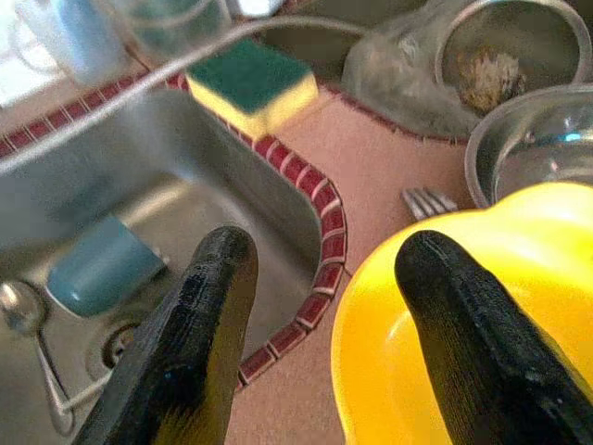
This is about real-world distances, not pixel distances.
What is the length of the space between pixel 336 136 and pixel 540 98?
0.13 metres

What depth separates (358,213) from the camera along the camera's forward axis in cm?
23.2

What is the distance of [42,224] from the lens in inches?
16.29

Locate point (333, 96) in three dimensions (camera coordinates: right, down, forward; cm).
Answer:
(2.7, -10.1, 30.5)

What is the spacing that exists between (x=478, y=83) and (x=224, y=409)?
0.54 metres

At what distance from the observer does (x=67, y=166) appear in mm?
385

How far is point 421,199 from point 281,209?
0.13 metres

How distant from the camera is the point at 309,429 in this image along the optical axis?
168 millimetres

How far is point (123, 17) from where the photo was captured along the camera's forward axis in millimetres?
341

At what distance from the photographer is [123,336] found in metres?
0.40

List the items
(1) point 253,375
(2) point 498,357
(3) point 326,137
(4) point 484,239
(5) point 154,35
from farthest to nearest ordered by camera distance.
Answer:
(5) point 154,35, (3) point 326,137, (1) point 253,375, (4) point 484,239, (2) point 498,357

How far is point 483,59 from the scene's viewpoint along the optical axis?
49.9cm

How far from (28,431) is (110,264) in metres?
0.17

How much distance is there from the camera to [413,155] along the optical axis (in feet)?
0.82

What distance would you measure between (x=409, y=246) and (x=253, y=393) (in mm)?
123

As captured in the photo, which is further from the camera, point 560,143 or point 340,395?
point 560,143

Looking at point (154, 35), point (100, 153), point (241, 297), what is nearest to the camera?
point (241, 297)

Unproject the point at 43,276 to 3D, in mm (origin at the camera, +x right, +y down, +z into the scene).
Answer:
(-302, 65, 440)

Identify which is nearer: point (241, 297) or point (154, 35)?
point (241, 297)

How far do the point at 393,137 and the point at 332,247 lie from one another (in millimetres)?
96

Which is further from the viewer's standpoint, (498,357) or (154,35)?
(154,35)

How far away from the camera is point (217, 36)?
0.38 meters

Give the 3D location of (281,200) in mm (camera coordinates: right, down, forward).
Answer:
(-15, -17, 311)
